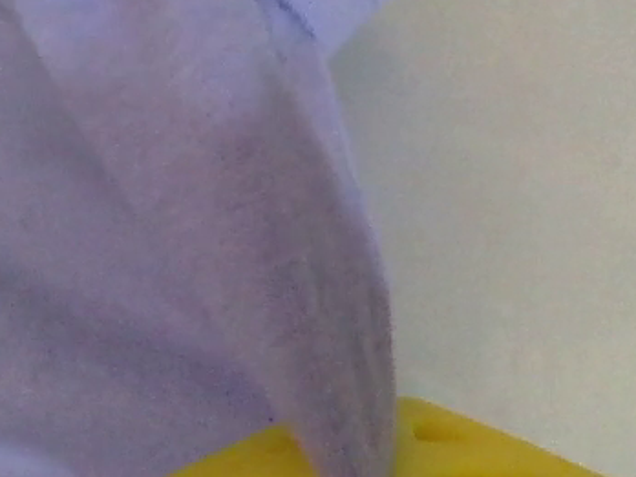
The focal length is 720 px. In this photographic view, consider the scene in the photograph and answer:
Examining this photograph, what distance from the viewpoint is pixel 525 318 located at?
13.7cm

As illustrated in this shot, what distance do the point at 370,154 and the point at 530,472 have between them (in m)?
0.09

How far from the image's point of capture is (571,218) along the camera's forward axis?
0.469 ft

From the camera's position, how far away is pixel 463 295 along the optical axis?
141 millimetres

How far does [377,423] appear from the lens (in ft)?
0.28

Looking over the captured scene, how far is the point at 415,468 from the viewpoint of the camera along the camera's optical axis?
74mm

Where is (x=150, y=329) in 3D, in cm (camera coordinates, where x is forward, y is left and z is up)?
(14.5, 3.2, -1.8)

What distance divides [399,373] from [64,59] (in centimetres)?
8.5

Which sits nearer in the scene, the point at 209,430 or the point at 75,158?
the point at 209,430

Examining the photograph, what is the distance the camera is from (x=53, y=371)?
0.15m

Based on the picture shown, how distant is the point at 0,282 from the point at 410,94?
0.10 m

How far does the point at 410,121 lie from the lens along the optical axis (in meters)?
0.16

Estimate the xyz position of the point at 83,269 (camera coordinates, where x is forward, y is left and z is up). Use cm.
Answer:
(15.4, 4.8, -0.6)

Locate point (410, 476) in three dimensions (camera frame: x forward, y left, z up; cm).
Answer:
(7.3, -0.9, -2.3)

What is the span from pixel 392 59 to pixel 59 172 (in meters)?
0.08

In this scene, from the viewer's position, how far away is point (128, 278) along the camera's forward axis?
0.15m

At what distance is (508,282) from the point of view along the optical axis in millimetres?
141

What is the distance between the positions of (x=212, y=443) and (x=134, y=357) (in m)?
0.02

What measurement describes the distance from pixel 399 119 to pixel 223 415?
7.2cm

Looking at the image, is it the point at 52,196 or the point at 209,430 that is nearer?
the point at 209,430
